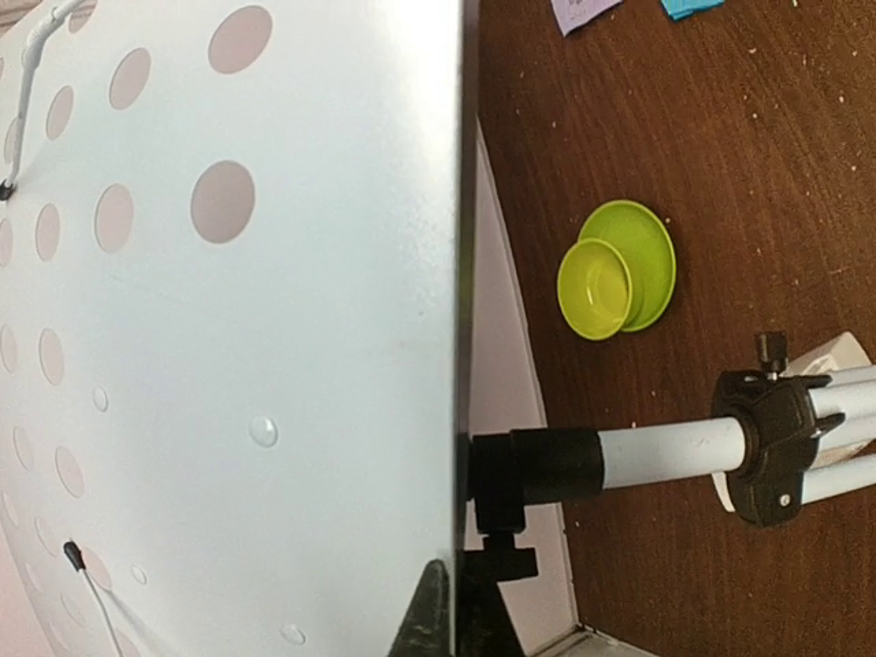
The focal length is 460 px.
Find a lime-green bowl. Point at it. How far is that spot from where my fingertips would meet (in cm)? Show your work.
Where the fingertips would meet: pixel (455, 581), depth ~ 9.3 cm
Lime-green bowl: pixel (594, 293), depth ~ 54.3 cm
Ahead = object depth - fingertip depth = 54.3 - 9.3 = 45.0 cm
Right of the fingertips ~ 17.5 cm
Down from the fingertips ~ -11.3 cm
Straight-line distance = sqrt(ahead**2 + right**2 + down**2) = sqrt(45.0**2 + 17.5**2 + (-11.3)**2) = 49.6 cm
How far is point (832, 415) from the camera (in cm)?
10.8
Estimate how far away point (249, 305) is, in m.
0.10
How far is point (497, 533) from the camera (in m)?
0.13
